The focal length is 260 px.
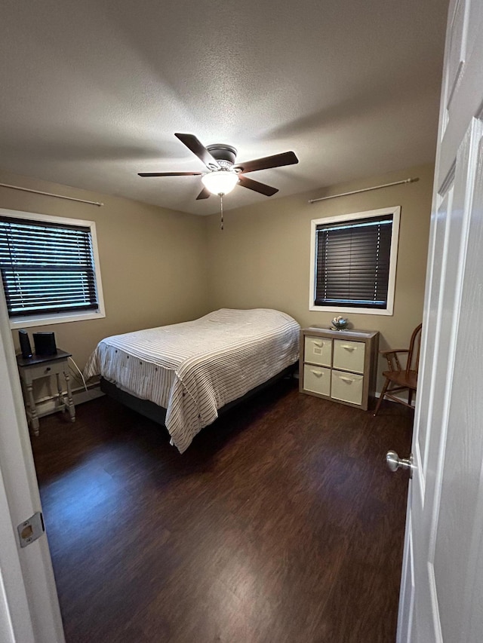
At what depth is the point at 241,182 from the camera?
2250 millimetres

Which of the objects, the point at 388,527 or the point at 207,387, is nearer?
the point at 388,527

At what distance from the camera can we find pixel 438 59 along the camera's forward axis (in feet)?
4.22

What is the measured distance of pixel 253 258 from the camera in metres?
3.80

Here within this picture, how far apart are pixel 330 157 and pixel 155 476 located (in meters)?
2.97

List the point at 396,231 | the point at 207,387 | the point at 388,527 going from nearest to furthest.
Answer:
the point at 388,527 → the point at 207,387 → the point at 396,231

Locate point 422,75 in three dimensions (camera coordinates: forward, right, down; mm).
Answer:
(1389, 964, -1316)

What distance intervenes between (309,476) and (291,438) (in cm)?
44

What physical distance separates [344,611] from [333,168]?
311 centimetres

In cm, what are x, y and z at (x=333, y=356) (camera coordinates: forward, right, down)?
(285, 101, 39)

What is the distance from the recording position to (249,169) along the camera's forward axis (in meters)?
1.96

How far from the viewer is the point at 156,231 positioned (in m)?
3.60

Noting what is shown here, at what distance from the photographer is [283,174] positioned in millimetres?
2646

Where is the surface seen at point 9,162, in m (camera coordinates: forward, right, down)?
(2.23, -1.99, -1.37)

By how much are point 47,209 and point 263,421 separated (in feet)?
10.2

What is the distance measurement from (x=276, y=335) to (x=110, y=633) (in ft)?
7.83

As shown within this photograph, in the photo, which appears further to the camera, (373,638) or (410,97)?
(410,97)

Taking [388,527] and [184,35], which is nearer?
[184,35]

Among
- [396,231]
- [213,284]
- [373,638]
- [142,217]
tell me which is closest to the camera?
[373,638]

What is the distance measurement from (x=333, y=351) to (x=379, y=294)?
83cm

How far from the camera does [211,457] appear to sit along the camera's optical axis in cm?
207

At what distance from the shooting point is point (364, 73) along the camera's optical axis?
138cm

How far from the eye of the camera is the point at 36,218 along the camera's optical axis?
2.64m
